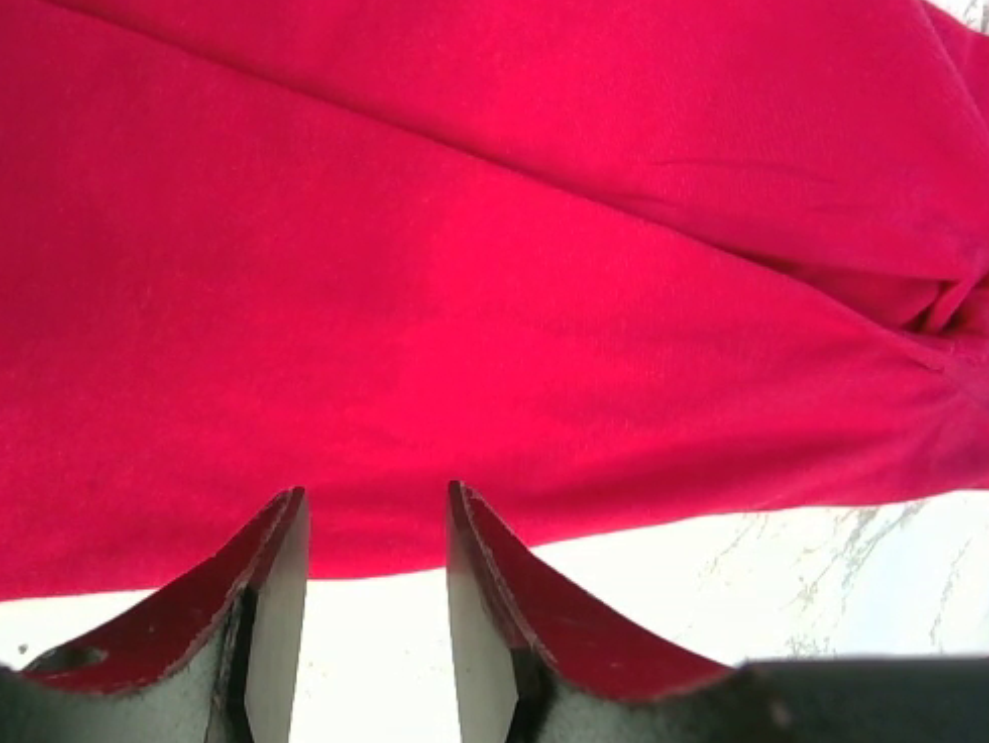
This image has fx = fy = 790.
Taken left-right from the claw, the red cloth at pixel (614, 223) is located 2.8 inches right.
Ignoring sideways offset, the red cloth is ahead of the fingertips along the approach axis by 4.4 inches.
